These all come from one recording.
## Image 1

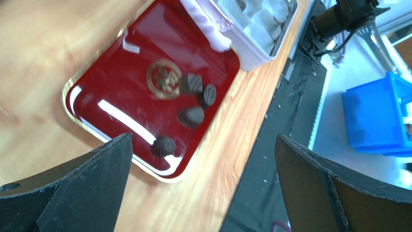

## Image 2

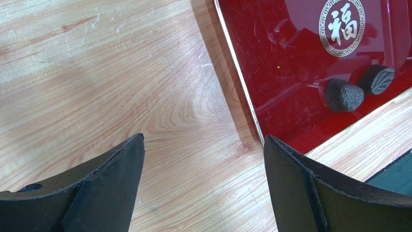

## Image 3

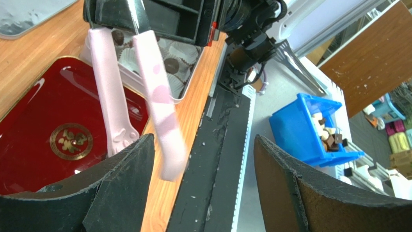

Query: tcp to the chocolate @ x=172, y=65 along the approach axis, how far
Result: 30.9 cm
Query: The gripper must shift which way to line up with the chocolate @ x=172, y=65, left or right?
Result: left
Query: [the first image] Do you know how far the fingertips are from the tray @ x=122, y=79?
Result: 20.0 cm
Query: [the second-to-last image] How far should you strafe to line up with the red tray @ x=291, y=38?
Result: right: 7.2 cm
